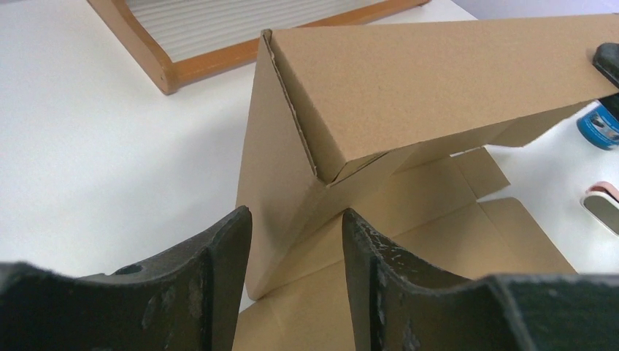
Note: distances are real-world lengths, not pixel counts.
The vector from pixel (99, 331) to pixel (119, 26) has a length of thirty-four centimetres.
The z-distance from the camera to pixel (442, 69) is twelve centimetres.
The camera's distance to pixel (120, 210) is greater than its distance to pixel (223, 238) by thirteen centimetres.
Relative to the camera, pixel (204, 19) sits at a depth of thirty-seven centimetres.
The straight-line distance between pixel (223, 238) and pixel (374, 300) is five centimetres.
